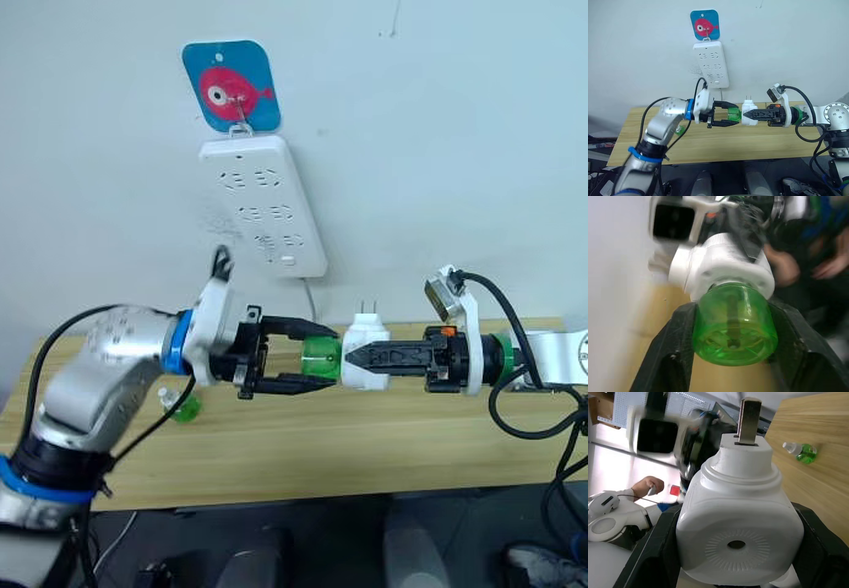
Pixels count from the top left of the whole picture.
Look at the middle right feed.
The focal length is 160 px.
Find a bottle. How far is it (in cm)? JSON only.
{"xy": [733, 326], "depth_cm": 7.4}
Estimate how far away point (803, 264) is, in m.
0.91
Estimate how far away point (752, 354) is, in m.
0.09
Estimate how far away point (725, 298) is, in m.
0.09
